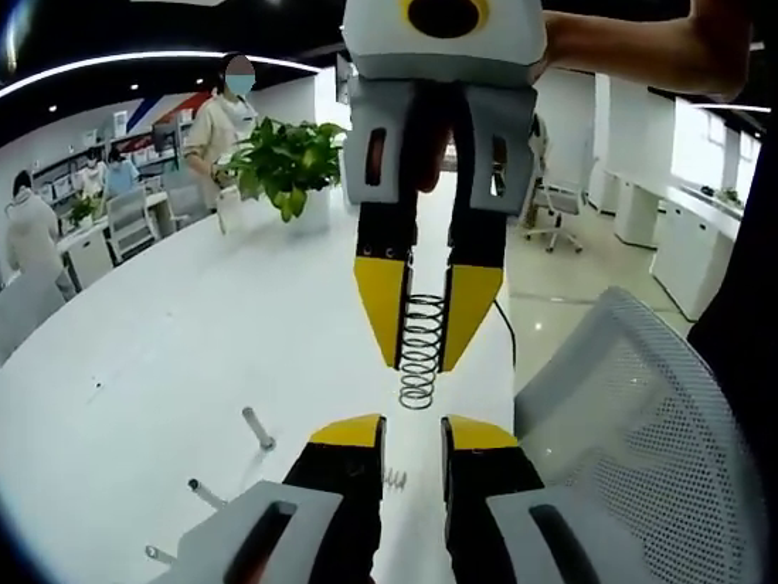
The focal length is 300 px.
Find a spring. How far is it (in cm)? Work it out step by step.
Pixel: (421, 349)
Edges: (401, 350), (440, 352)
Apparent span = sqrt((440 - 401)^2 + (352 - 350)^2) = 39 px
Real span ≈ 1.7 cm
Depth = focal length * real span / apparent span = 300 * 1.7 / 39 = 13.1 cm
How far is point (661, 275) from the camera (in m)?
2.15
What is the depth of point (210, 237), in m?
0.81
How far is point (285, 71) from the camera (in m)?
4.55
